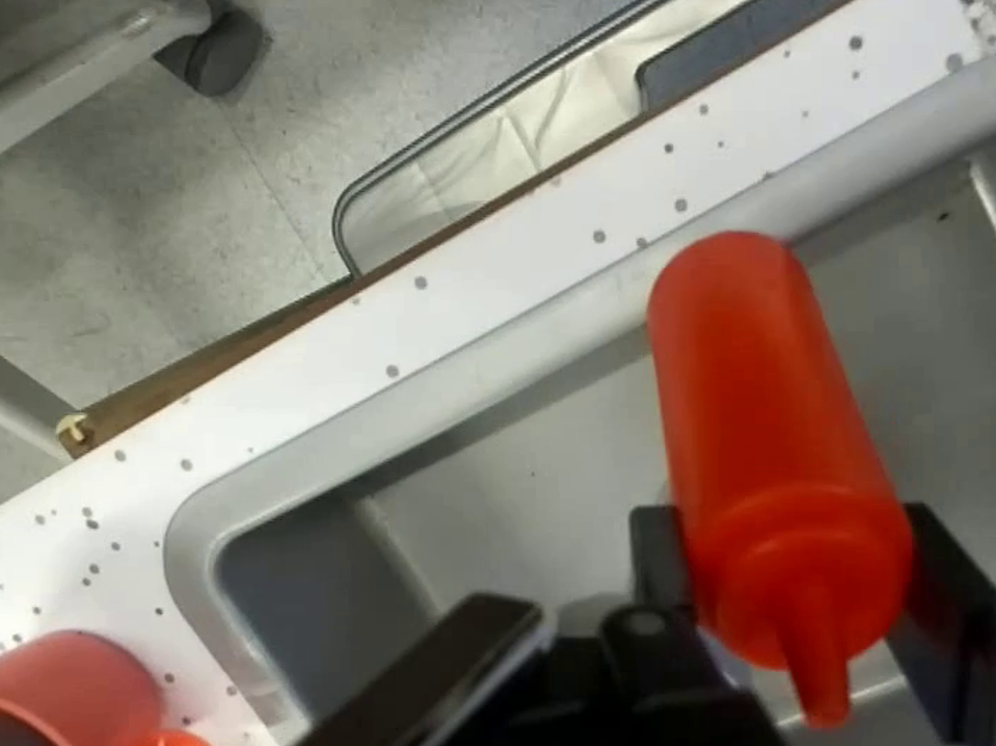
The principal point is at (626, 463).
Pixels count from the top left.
Give me the signed offset of the red sauce bottle from the camera along each of the axes x right, y down, z forward, in inches.
=> (0.9, -0.4, 6.6)
